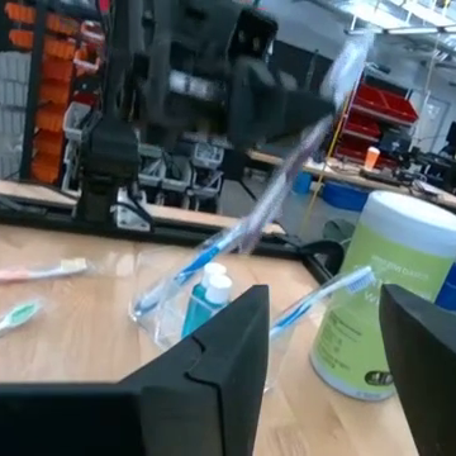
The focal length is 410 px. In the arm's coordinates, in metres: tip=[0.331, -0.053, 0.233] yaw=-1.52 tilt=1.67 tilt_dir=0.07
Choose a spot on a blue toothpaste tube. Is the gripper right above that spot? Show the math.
Blue toothpaste tube: pixel (209, 300)
Where the gripper would land: below the picture
Gap right in the picture: about -0.048 m
Gap up in the picture: about 0.271 m
Picture right, in the arm's axes = (cos(yaw), sin(yaw)) = (cos(-1.52), sin(-1.52)) = (0.051, -0.999)
Picture up, in the arm's axes = (-sin(yaw), cos(yaw)) = (0.999, 0.051)
Move = gap right * picture right + gap up * picture up = -0.048 * (0.051, -0.999) + 0.271 * (0.999, 0.051) = (0.268, 0.062) m
New position = tip + move = (0.331, -0.053) + (0.268, 0.062) = (0.599, 0.009) m
Distance to move = sqrt(0.268^2 + 0.062^2) = 0.275 m
Lined up (within 0.02 m)? 0.275 >= 0.02, so no
